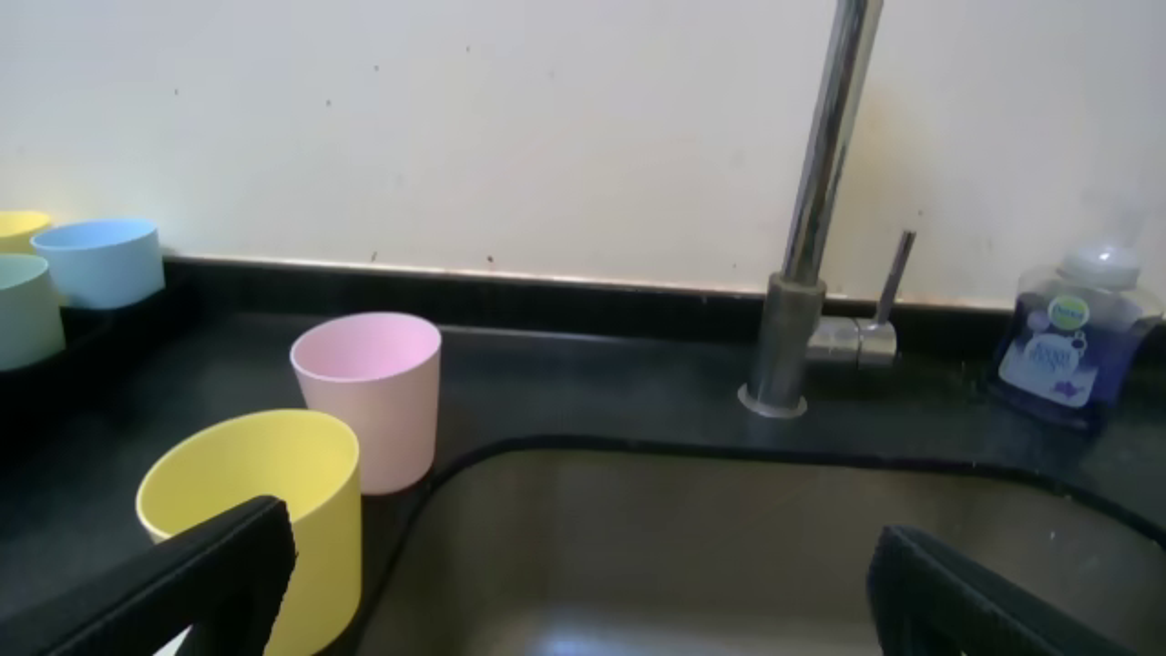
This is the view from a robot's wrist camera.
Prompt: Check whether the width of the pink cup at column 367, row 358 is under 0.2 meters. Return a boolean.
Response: true

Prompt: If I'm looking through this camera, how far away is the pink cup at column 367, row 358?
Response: 0.339 meters

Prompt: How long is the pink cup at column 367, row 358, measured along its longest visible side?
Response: 0.099 meters

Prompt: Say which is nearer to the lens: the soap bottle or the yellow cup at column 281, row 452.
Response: the yellow cup

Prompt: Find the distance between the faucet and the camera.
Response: 0.394 meters

